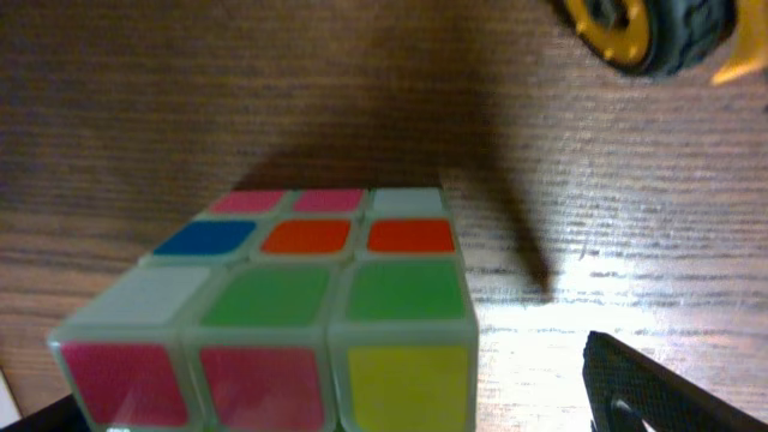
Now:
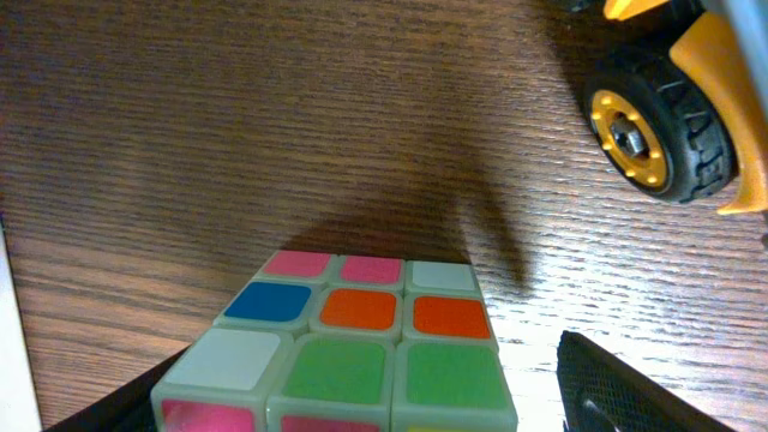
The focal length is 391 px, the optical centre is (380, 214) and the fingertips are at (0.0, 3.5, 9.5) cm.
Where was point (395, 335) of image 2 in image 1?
[345, 257]
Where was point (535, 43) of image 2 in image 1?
out of view
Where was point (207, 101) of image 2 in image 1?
[121, 23]
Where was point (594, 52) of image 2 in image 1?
out of view
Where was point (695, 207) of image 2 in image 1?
[687, 90]
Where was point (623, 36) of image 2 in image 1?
out of view
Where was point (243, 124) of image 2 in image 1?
[167, 47]
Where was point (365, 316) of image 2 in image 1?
[313, 242]
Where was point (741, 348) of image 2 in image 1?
[741, 256]
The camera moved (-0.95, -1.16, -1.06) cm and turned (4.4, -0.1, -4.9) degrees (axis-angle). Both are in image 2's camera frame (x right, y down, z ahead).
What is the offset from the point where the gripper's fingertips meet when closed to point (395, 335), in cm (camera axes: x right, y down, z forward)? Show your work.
In image 1: (345, 257)
Lens distortion: small
Corrected for the turn = (345, 257) rotated by (-4.4, 0.1, 4.9) degrees = (340, 284)
Disparity in x = 340 - 395 = -55 px
Pixels from centre = 340 - 380 = -40 px
Depth = (focal length × move right - pixels from centre × move ahead) / disparity = (391 × (-0.95) - (-40) × (-1.06)) / (-55) = (-371.45 - 42.4) / (-55) = -413.85 / (-55) = 7.5 cm
Right of the camera = (x - centre x) × depth / focal length = (395 - 380) × 7.5 / 391 = 0.3 cm
Down from the camera = (y - centre y) × depth / focal length = (335 - 214) × 7.5 / 391 = 2.3 cm
From the fingertips = (right, down, depth) - fingertips = (0.3, 2.3, 7.5) - (0.0, 3.5, 9.5) = (0.3, -1.2, -2.0) cm
Between the fingers? no
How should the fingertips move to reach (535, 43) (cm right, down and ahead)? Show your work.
In image 1: out of view, so can't triangulate
Depth ≈ 9.1 cm
Right of the camera = (x - centre x) × depth / focal length = (535 - 380) × 9.1 / 391 = 3.6 cm
Down from the camera = (y - centre y) × depth / focal length = (43 - 214) × 9.1 / 391 = -4.0 cm
From the fingertips = (right, down, depth) - fingertips = (3.6, -4.0, 9.1) - (0.0, 3.5, 9.5) = (3.6, -7.5, -0.4) cm
Between the fingers? no
